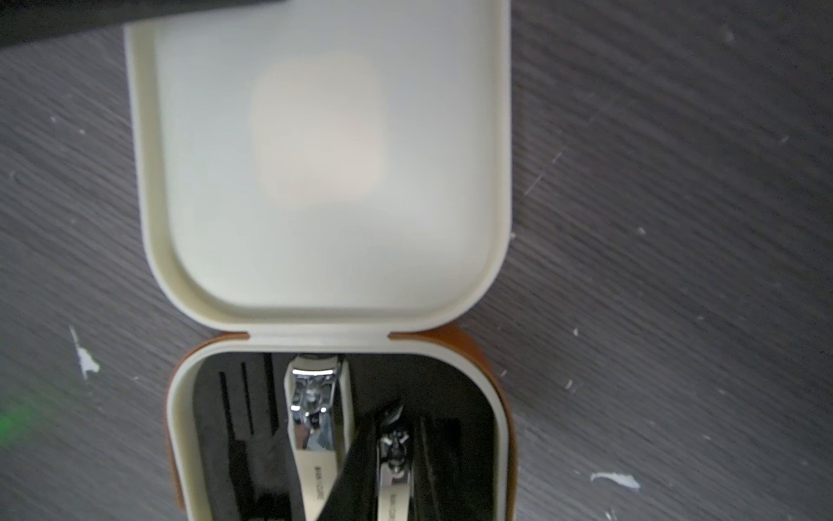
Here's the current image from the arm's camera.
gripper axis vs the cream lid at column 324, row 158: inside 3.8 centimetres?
nope

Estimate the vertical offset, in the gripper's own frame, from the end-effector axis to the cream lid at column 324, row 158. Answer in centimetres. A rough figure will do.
The gripper should go 8 centimetres up.

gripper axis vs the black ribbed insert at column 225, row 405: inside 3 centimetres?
nope

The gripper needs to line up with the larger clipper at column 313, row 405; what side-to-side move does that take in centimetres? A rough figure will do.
Just about 3 centimetres left.

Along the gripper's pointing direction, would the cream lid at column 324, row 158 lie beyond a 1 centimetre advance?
yep

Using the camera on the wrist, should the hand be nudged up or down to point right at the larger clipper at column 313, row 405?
That's a move up.

